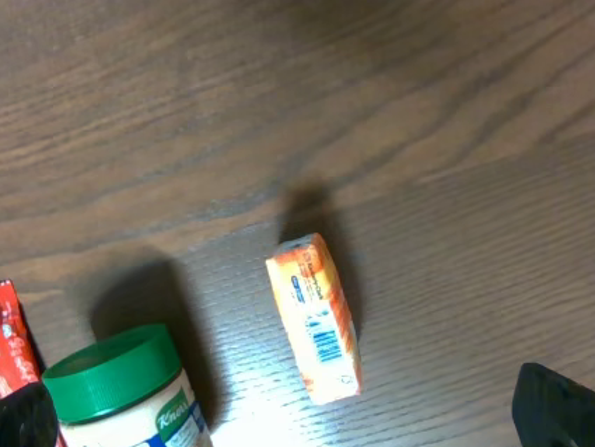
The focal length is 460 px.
If we cropped this photo down to only its left half, would the jar still be in it?
yes
With the least rotation, the arm should get the jar off the edge of the image. Should the camera yaw right or left?
right
